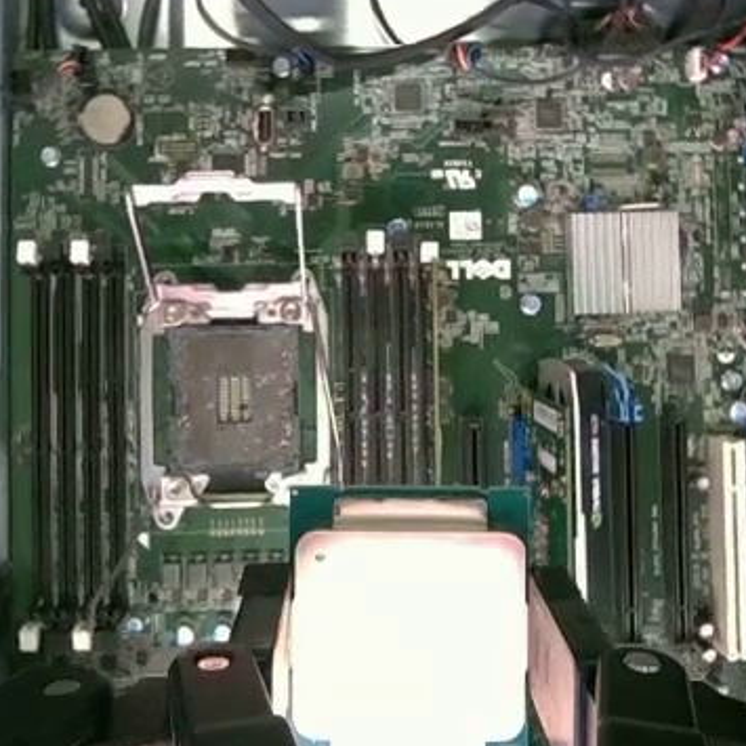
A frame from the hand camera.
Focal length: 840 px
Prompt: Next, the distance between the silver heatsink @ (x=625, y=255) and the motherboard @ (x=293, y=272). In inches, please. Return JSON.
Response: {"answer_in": 5.3}

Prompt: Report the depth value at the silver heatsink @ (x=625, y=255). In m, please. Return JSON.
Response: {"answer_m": 0.334}

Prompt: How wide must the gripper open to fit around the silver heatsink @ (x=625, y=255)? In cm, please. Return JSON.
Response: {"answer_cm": 4.6}

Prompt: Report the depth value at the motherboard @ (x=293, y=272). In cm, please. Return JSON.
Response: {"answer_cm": 34.0}

